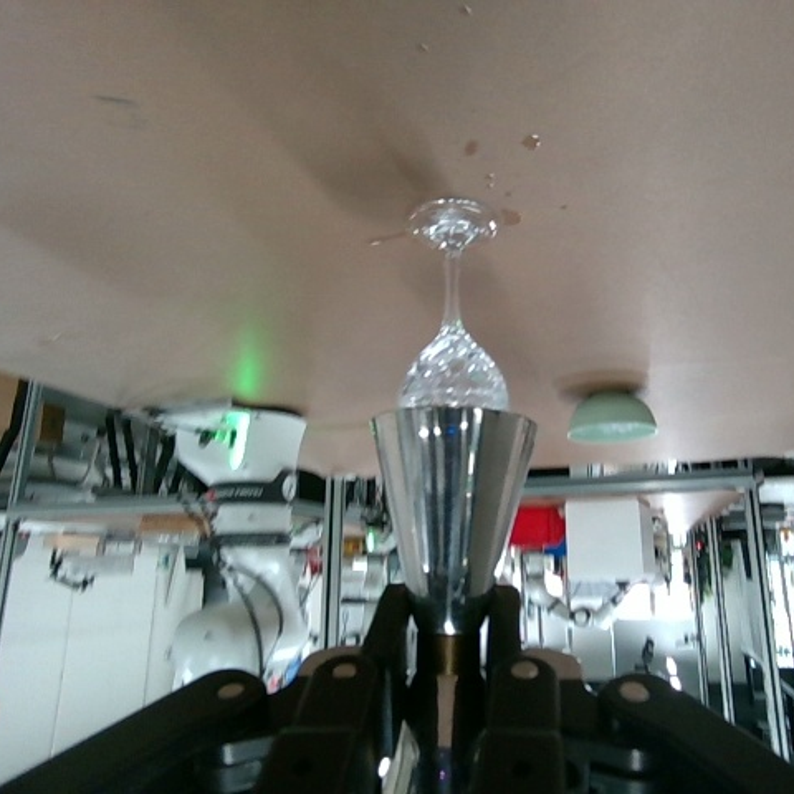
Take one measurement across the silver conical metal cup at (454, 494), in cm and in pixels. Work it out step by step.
Physical size ≈ 5.0 cm
Edge pixels: (454, 407), (454, 634)
Size in pixels = 634 - 407 = 227 px
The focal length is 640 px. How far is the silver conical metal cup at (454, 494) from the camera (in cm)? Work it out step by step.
Distance = focal length · physical size / size in pixels = 640 · 5.0 / 227 = 14.1 cm
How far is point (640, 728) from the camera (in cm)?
10.2
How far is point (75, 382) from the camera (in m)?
0.84
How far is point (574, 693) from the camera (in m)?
0.12
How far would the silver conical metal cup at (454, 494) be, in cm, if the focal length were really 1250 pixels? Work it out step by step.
Distance = focal length · physical size / size in pixels = 1250 · 5.0 / 227 = 27.5 cm
